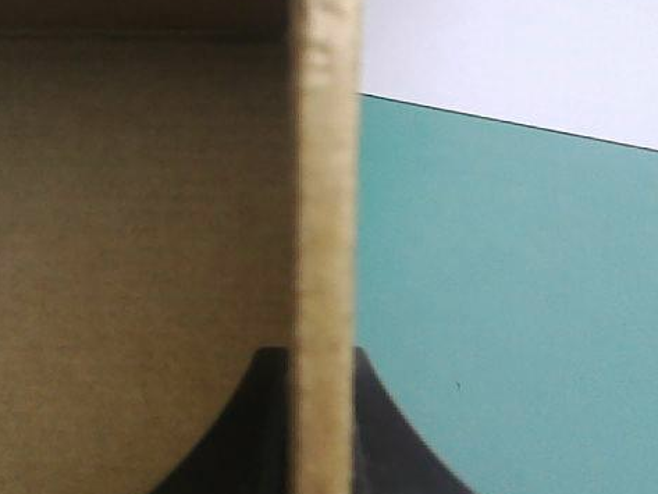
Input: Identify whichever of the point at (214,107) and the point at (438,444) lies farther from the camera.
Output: It would be the point at (438,444).
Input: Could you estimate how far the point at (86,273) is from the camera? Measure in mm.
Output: Close to 162 millimetres.
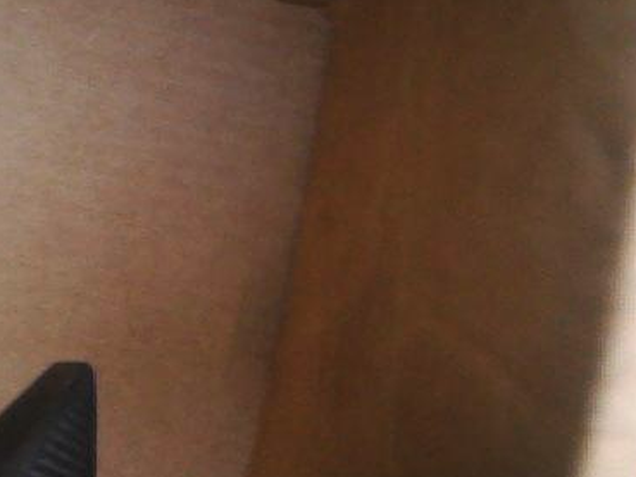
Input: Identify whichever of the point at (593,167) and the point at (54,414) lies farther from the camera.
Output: It would be the point at (54,414).
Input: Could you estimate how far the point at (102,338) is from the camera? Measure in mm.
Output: Close to 156 millimetres.
